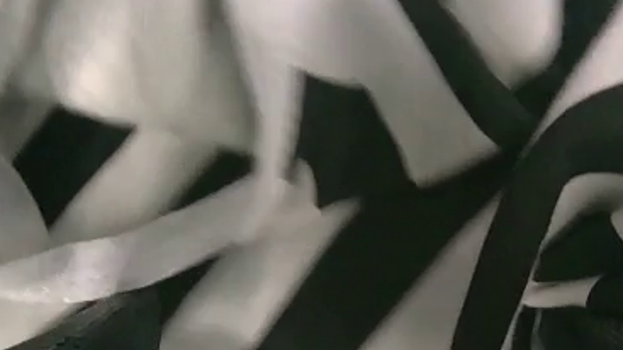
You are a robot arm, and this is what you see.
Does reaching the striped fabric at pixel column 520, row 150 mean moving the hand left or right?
right
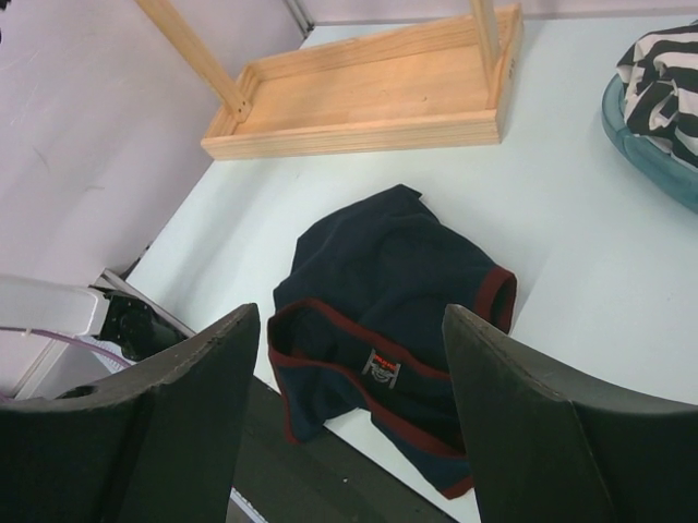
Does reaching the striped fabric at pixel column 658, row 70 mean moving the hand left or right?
right
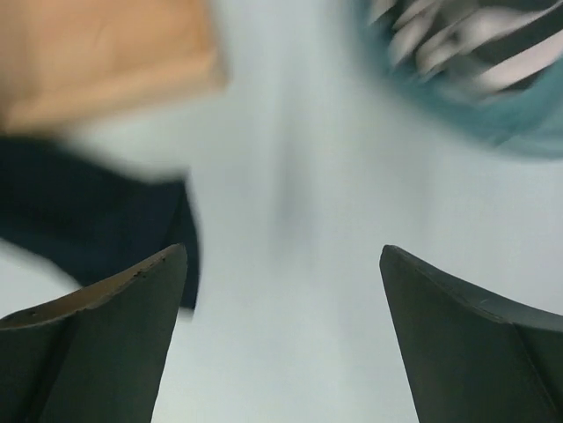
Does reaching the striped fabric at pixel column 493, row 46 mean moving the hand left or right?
right
